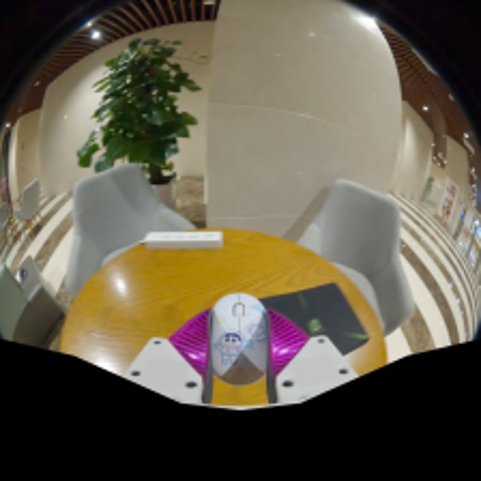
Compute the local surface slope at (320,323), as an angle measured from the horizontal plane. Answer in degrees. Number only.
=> 0
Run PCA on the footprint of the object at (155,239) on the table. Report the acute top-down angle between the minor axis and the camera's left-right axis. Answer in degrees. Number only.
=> 83
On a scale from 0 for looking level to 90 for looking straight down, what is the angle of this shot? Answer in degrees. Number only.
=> 38
